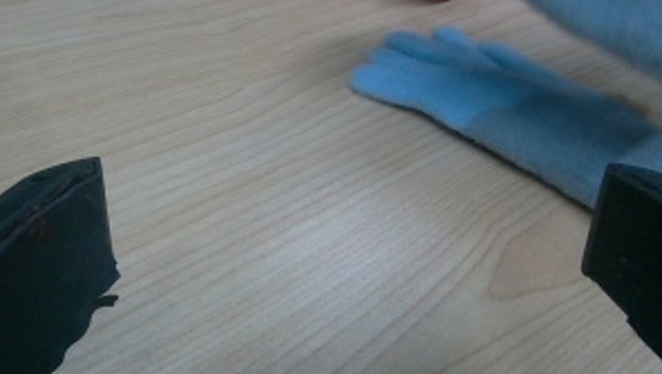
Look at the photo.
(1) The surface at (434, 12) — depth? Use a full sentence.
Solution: From where the picture was taken, the surface at (434, 12) is about 11 inches away.
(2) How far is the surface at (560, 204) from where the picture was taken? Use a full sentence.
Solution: The estimated depth of the surface at (560, 204) from the camera is 7 inches.
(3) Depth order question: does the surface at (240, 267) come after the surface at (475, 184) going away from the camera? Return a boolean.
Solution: False
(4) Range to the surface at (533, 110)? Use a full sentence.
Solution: The distance between the lens and the surface at (533, 110) is 8 inches.
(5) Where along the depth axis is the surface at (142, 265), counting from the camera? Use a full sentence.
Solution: From the lens, the surface at (142, 265) is about 6 inches away.
